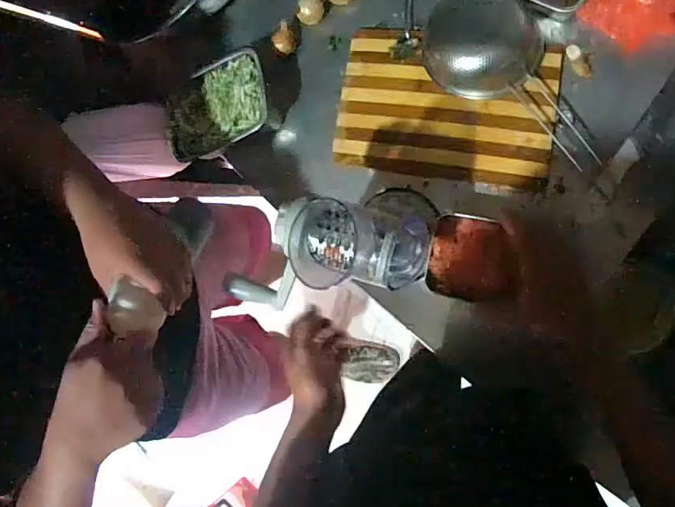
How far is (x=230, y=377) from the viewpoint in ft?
3.020

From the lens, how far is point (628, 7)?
485 mm

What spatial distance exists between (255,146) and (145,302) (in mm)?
329

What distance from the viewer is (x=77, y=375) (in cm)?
45.4

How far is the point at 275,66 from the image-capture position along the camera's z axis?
28.97 inches

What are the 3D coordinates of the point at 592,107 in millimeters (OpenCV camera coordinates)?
(326, -195, 559)

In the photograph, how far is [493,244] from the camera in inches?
22.06

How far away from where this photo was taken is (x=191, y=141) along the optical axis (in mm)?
717

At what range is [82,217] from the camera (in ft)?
1.760

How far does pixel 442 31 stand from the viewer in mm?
577

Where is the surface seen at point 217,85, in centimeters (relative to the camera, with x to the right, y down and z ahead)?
(-19.4, -24.8, 70.4)

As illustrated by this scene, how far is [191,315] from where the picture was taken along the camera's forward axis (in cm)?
76.3

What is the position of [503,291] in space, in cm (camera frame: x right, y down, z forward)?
(19.6, 4.7, 55.9)
